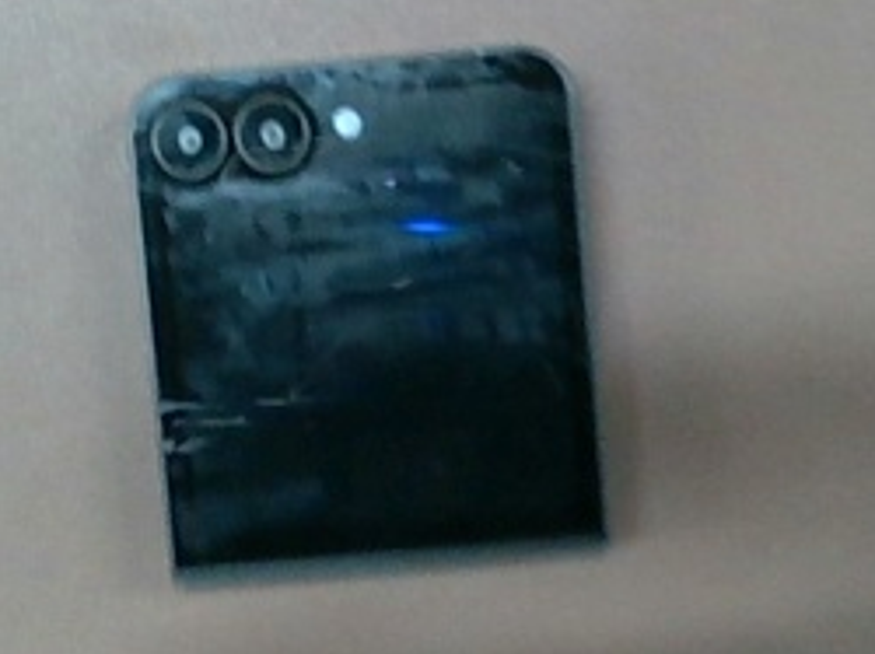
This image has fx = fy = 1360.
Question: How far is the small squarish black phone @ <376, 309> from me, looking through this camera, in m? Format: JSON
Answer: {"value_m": 0.219}

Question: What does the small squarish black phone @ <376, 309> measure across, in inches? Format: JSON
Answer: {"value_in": 2.8}

